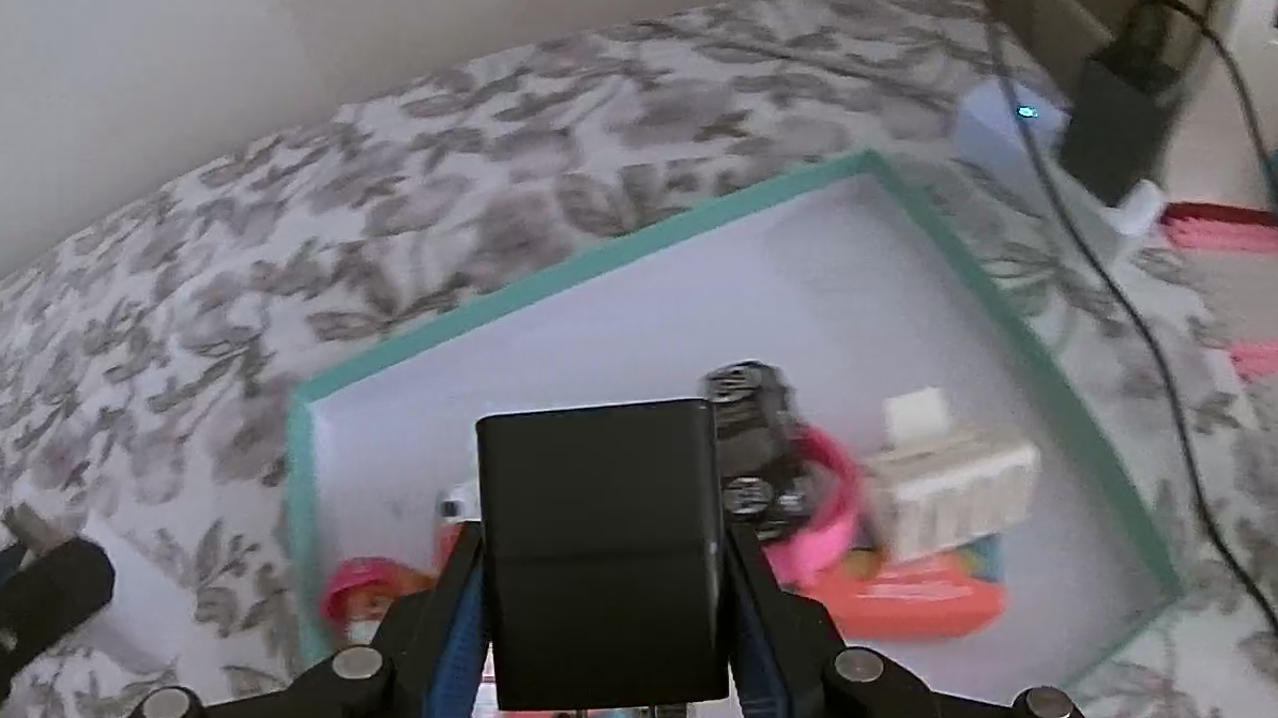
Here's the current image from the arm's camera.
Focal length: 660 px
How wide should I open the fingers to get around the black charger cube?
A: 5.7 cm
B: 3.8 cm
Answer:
B
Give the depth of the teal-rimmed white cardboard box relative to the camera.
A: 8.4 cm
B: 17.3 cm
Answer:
B
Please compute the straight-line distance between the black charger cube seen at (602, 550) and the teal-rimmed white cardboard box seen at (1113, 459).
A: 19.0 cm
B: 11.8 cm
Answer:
A
